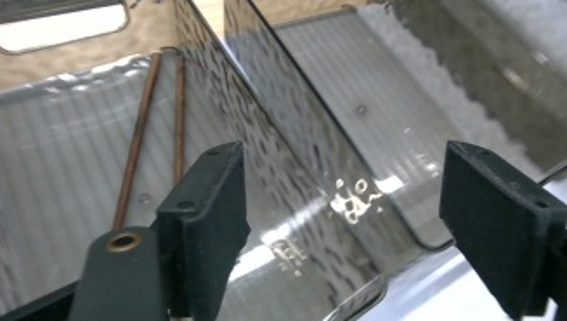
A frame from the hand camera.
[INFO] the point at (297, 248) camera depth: 25.2 centimeters
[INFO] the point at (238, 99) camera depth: 24.4 centimeters
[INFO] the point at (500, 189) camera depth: 7.4 centimeters
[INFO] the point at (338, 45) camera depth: 36.3 centimeters
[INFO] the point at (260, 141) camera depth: 24.0 centimeters
